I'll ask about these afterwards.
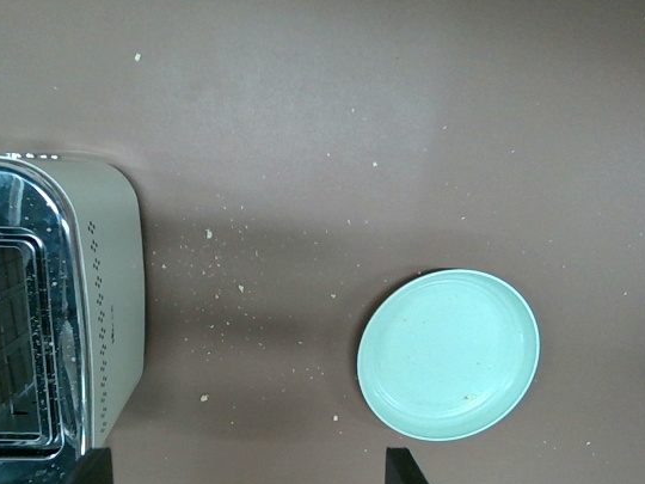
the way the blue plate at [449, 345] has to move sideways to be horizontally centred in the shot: left.
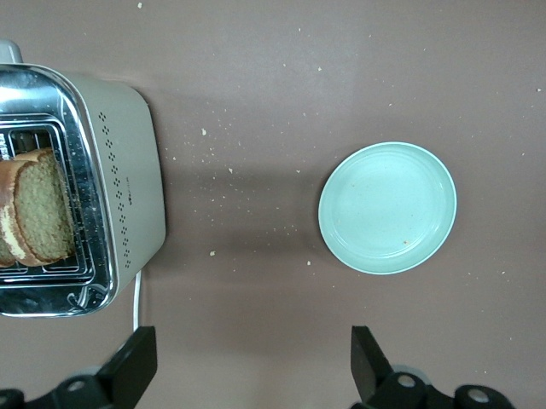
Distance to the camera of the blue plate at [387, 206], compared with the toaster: farther.
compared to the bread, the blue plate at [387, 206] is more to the right in this shot.
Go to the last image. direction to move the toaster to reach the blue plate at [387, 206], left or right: right
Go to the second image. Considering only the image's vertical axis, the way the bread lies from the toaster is down.
